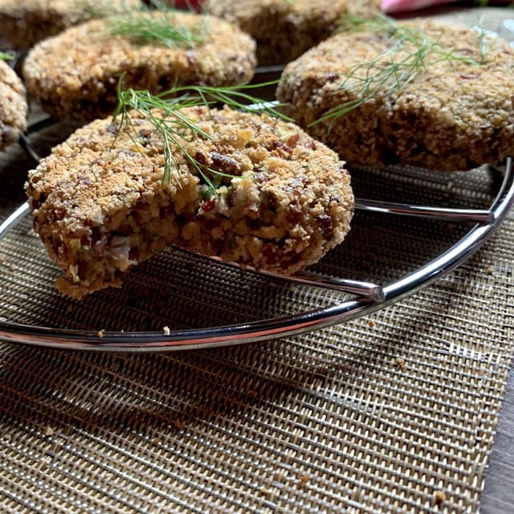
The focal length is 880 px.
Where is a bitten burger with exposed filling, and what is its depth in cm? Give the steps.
Position in the image: (182, 209)
Edges: (31, 206), (349, 187)
Apparent size = sqrt((349 - 31)^2 + (206 - 187)^2) = 319 px
Physical size: about 7.6 cm
Depth = focal length * physical size / apparent size = 880 * 7.6 / 319 = 21.0 cm
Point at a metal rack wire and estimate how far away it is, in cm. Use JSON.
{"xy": [165, 339], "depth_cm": 19.6}
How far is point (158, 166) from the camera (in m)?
0.216
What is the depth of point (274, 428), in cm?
19.6
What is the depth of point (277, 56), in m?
0.326
